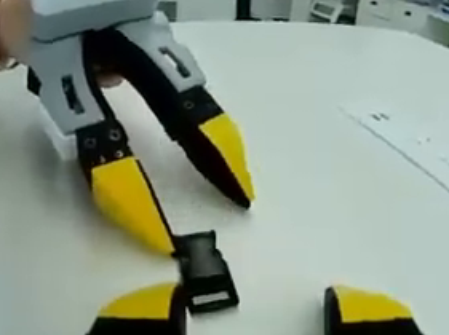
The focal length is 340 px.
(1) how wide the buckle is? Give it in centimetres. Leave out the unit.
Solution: 2.0
